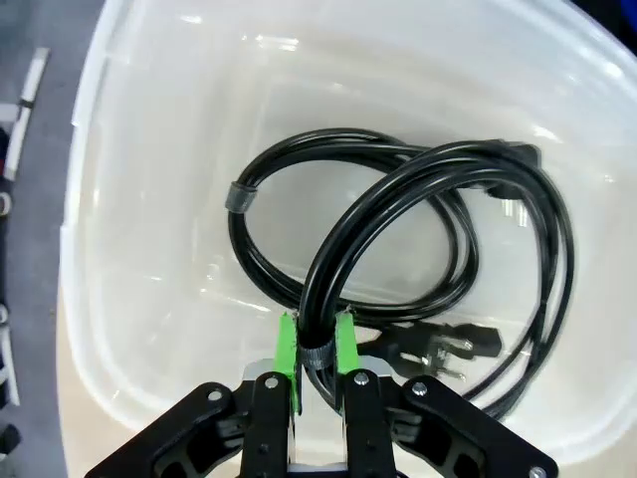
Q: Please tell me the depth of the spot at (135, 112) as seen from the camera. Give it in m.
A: 0.203 m
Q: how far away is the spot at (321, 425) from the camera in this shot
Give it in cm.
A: 25.9 cm
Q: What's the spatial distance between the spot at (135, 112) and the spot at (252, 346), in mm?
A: 178 mm
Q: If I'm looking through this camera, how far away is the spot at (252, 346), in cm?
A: 24.4 cm
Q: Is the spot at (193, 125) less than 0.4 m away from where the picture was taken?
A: yes
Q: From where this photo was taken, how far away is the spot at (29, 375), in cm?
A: 118.6 cm
